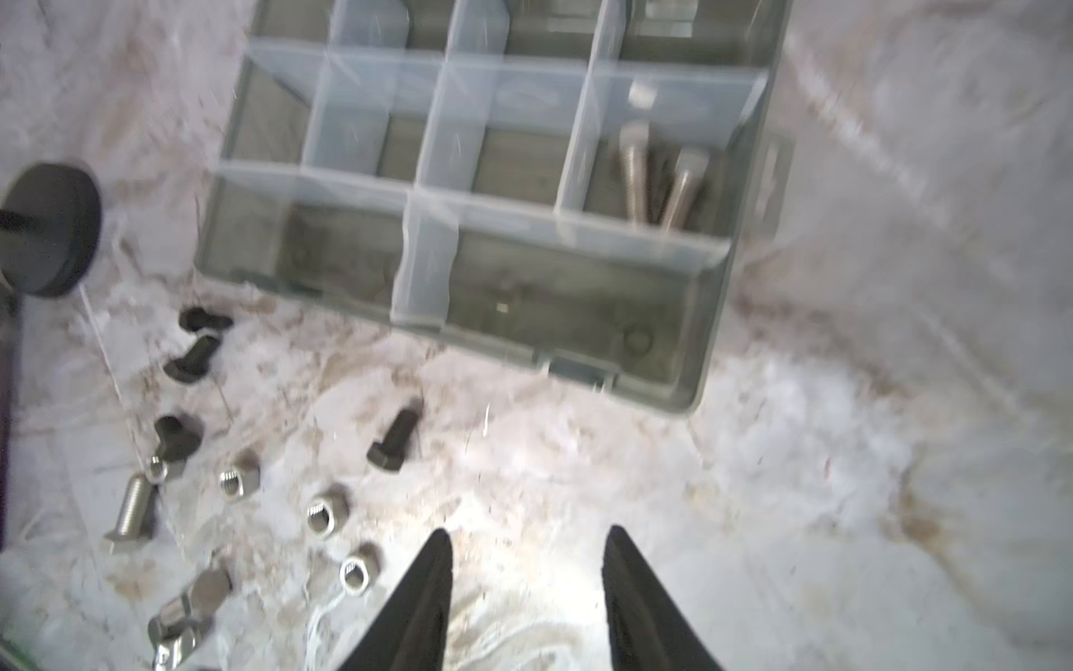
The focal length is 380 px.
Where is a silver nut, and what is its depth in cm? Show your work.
Position in the image: (326, 511)
Edge pixels: (309, 528), (343, 499)
Apparent span = sqrt((343 - 309)^2 + (528 - 499)^2) = 45 px
Physical span ≈ 2.7 cm
Depth = focal length * physical span / apparent span = 380 * 2.7 / 45 = 22.8 cm
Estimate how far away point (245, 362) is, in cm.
28.0
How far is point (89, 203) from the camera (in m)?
0.325
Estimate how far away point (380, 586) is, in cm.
23.9
